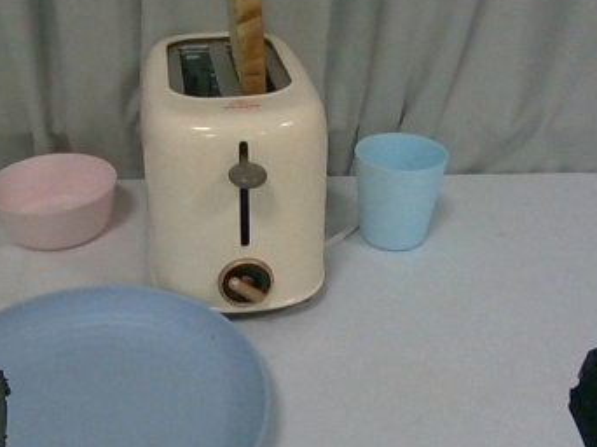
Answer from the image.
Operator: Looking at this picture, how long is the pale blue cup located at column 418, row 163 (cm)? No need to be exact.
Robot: ~10 centimetres.
